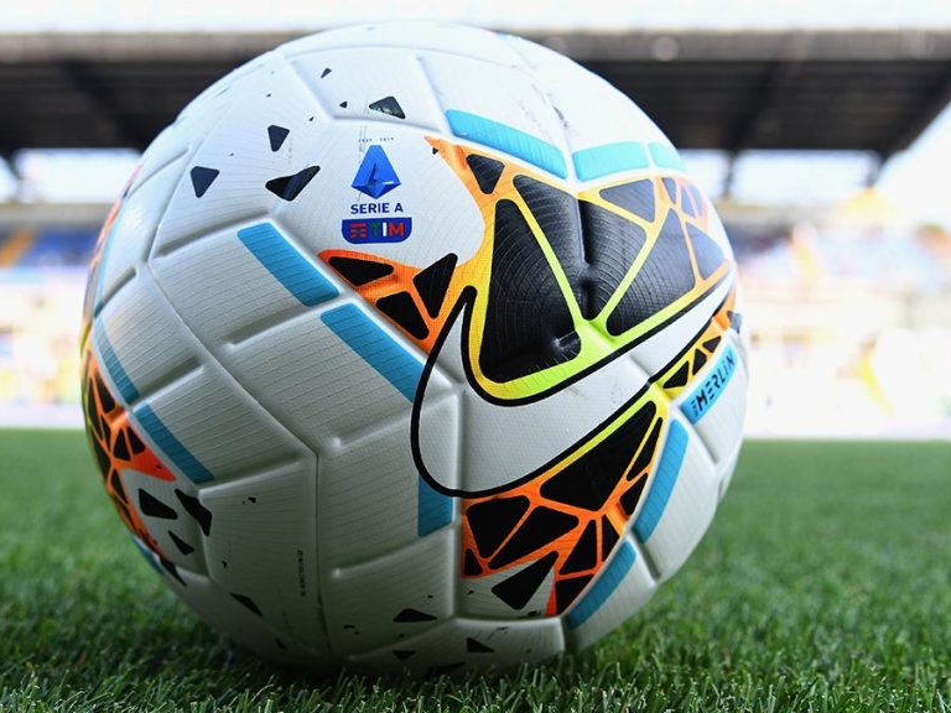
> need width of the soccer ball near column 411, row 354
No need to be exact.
22cm
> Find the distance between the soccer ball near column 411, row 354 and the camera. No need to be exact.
42cm
